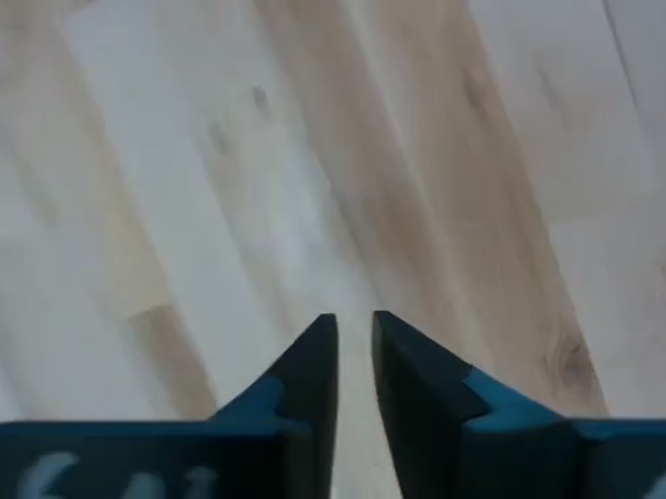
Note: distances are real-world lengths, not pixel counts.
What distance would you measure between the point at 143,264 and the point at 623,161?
0.724 ft

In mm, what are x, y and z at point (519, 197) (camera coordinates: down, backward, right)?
(-22, -191, 77)

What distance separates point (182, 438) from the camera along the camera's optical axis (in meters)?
0.034

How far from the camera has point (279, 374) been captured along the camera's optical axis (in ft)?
0.236

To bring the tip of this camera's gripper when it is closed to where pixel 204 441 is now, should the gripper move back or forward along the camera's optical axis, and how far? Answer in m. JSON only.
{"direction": "back", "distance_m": 0.075}

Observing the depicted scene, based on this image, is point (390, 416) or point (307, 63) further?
point (307, 63)

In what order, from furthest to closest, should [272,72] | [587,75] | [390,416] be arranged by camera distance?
[272,72]
[587,75]
[390,416]

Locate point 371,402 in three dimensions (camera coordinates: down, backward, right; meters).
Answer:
(0.074, -0.216, 0.018)

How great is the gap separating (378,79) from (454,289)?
0.096m

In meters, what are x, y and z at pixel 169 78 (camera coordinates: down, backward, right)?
(-0.081, -0.209, -0.077)

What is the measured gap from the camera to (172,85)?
20.9cm

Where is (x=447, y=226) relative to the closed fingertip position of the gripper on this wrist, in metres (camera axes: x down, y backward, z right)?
(-0.030, -0.088, 0.045)

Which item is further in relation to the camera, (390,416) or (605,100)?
(605,100)

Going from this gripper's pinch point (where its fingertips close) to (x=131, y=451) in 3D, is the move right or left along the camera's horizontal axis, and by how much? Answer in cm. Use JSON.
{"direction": "left", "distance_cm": 2.0}

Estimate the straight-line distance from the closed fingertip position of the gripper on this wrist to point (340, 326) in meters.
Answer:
0.104

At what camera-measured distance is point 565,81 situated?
7.12 inches

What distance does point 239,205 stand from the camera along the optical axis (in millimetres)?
212

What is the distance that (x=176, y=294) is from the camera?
0.226m

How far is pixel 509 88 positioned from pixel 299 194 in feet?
0.322

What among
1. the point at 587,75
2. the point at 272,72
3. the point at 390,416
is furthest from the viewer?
the point at 272,72

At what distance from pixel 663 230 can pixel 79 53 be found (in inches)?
10.73

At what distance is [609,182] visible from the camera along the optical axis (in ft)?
0.603

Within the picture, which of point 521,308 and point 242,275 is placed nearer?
point 521,308

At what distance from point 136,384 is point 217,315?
6.6 centimetres

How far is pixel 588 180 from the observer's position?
0.185 meters

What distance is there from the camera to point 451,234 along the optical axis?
0.198 metres
